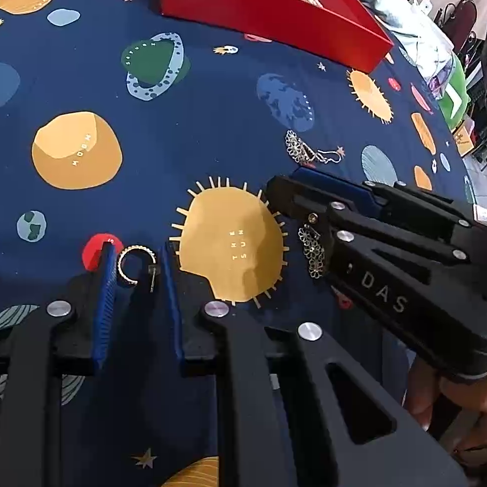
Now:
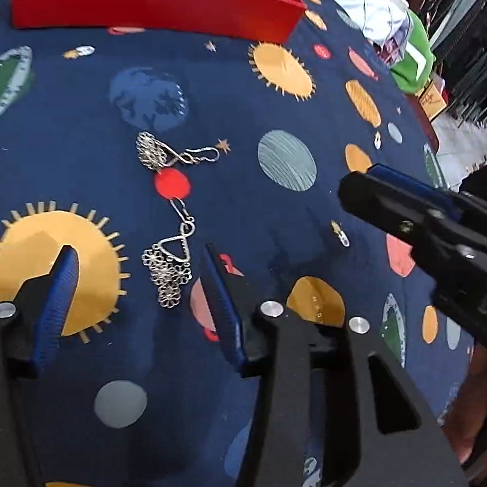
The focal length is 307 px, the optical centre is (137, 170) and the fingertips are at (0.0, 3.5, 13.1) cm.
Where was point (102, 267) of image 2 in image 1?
[271, 239]
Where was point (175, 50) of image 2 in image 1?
[297, 64]
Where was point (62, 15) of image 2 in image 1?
[206, 11]
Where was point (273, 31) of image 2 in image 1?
[362, 60]
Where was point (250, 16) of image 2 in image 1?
[351, 45]
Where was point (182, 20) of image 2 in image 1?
[298, 38]
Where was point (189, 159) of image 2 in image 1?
[321, 158]
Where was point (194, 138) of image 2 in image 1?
[322, 141]
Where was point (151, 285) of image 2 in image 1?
[304, 258]
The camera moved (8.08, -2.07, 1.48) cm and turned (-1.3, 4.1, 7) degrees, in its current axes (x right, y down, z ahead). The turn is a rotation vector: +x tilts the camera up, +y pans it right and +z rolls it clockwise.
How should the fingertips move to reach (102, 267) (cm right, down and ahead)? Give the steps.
In image 1: (271, 239)
Lens distortion: too large to triangulate
Depth by eye ≈ 14.1 cm
Right of the camera ≈ -1.7 cm
Down from the camera ≈ 4.6 cm
Offset = (right, down, depth) − fingertips = (-1.7, 4.6, 14.1) − (0.0, 3.5, 13.1) = (-1.7, 1.1, 1.0) cm
Between the fingers? maybe
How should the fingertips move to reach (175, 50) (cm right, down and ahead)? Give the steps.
In image 1: (297, 64)
Lens distortion: too large to triangulate
Depth by eye ≈ 22.1 cm
Right of the camera ≈ 2.9 cm
Down from the camera ≈ -9.2 cm
Offset = (right, down, depth) − fingertips = (2.9, -9.2, 22.1) − (0.0, 3.5, 13.1) = (2.9, -12.7, 9.0) cm
Between the fingers? no
